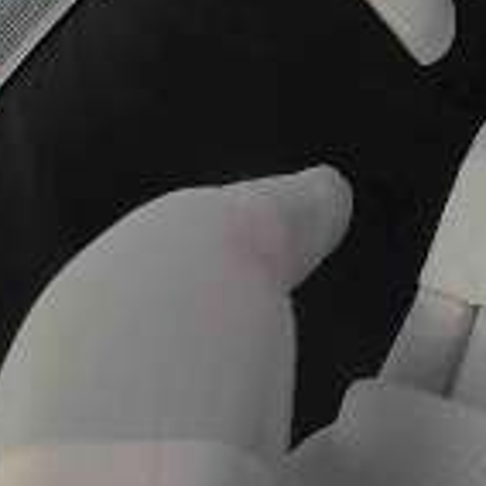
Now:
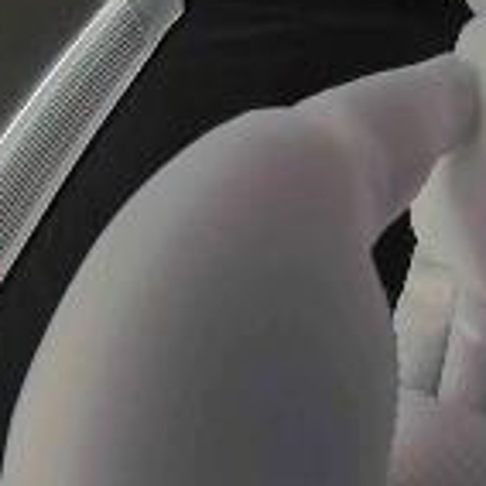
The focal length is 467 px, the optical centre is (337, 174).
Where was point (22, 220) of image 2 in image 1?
[6, 56]
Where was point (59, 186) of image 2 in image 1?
[48, 28]
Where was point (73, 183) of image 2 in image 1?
[63, 28]
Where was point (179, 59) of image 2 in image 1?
out of view
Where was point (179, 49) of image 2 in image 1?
out of view
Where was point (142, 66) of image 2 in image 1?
out of view
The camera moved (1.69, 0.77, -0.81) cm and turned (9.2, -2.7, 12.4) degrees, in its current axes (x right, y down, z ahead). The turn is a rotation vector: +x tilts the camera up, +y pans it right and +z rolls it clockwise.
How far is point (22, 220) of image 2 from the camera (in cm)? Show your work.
Match in image 1: (6, 56)
Lens distortion: too large to triangulate
Depth ≈ 114.5 cm
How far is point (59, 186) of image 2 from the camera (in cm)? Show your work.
Match in image 1: (48, 28)
Lens distortion: too large to triangulate
Depth ≈ 121.4 cm
